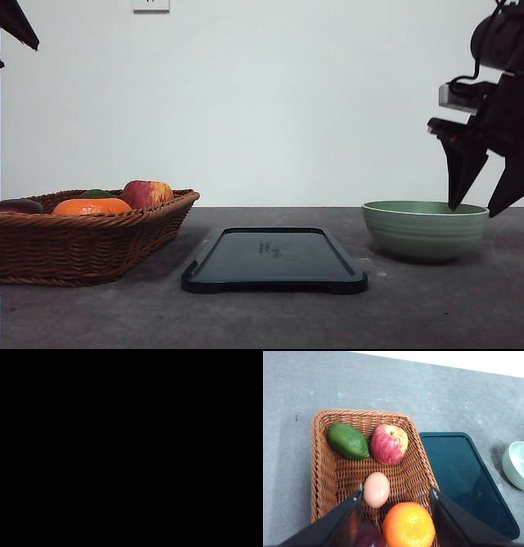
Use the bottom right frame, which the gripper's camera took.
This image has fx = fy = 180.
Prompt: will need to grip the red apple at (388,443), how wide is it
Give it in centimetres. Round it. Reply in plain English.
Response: The width across the red apple at (388,443) works out to 7 cm.

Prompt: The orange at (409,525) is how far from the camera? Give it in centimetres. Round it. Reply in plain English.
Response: The orange at (409,525) sits 26 cm from the camera.

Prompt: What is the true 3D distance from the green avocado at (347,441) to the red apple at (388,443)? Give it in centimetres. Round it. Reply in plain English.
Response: From the green avocado at (347,441) to the red apple at (388,443) it is 7 cm.

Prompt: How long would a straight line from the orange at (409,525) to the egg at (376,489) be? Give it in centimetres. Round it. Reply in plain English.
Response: The vector from the orange at (409,525) to the egg at (376,489) has a length of 8 cm.

